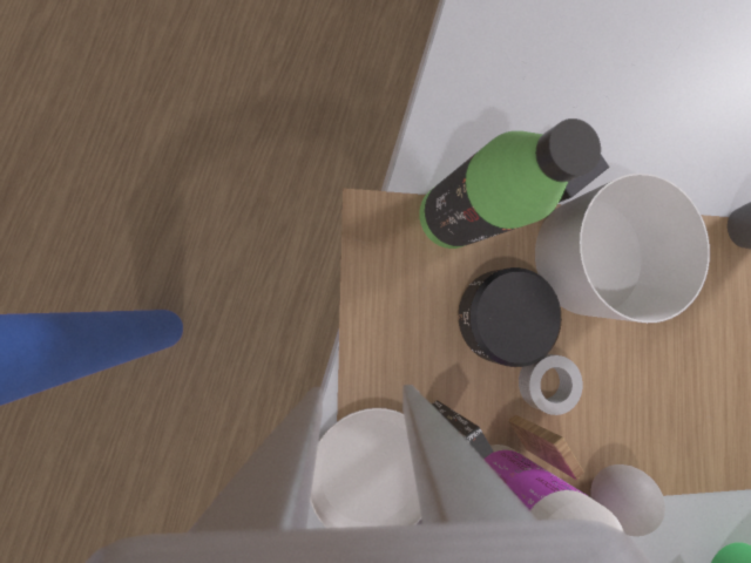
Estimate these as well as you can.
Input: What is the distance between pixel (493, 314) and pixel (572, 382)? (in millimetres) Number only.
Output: 105
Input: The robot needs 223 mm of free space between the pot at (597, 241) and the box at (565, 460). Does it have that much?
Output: no
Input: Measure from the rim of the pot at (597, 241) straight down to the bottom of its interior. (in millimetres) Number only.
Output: 66
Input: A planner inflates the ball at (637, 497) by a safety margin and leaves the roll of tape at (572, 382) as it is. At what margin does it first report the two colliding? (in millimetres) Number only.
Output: 62
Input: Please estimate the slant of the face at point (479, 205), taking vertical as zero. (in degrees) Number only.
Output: 0
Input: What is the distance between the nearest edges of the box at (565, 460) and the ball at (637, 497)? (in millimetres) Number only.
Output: 56
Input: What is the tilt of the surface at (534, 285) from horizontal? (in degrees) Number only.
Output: 0
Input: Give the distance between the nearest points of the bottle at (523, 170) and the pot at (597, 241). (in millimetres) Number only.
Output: 53
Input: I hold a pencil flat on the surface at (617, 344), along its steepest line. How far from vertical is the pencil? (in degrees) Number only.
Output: 90
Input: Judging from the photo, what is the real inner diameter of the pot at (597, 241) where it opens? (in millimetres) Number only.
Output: 119
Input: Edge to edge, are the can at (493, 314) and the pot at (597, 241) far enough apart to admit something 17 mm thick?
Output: no
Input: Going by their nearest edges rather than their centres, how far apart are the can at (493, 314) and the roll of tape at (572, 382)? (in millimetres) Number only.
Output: 6
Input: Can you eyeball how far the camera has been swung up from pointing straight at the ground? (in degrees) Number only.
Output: 12
